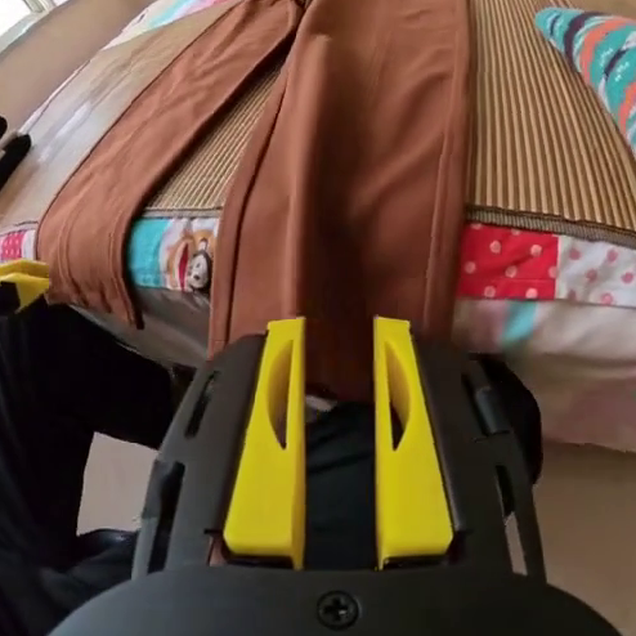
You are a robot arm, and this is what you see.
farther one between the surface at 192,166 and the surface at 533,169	The surface at 192,166
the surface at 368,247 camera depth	9.1 in
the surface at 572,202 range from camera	8.1 in
